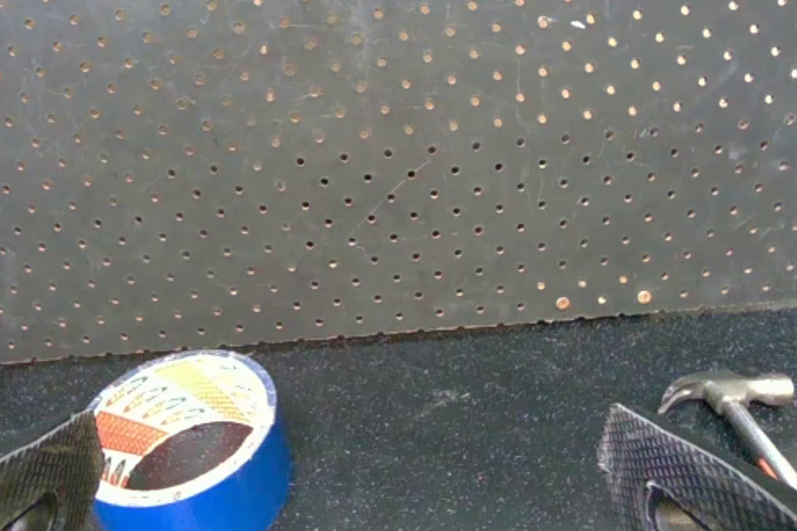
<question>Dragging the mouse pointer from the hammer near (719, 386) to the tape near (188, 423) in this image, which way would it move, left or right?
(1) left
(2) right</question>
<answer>1</answer>
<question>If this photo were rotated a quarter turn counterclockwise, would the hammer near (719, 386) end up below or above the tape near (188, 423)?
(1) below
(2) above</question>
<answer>2</answer>
